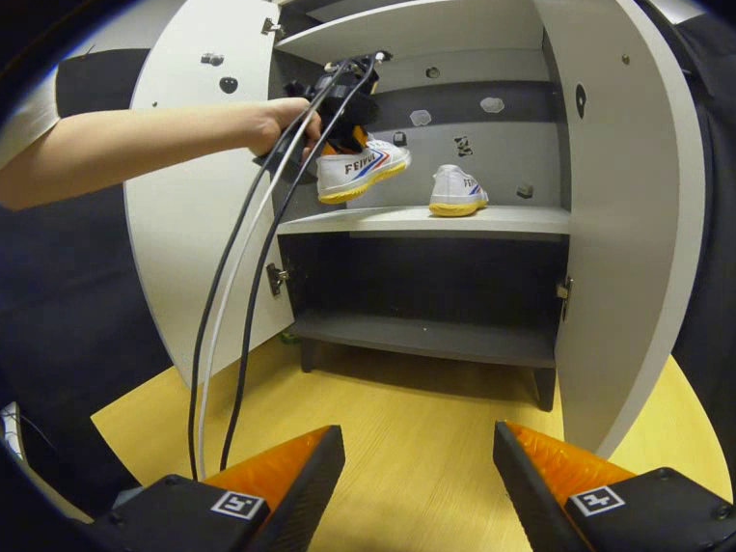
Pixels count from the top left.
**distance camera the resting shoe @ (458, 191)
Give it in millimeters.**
I'd say 353 millimeters.

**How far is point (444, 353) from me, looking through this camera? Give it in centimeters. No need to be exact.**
Point (444, 353) sits about 41 centimeters away.

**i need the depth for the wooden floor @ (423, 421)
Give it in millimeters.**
Depth: 423 millimeters.

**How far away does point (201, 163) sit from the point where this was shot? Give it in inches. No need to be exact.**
Estimated at 14 inches.

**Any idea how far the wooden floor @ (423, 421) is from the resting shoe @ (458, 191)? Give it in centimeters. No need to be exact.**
I get 38 centimeters.

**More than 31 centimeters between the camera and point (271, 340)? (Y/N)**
Y

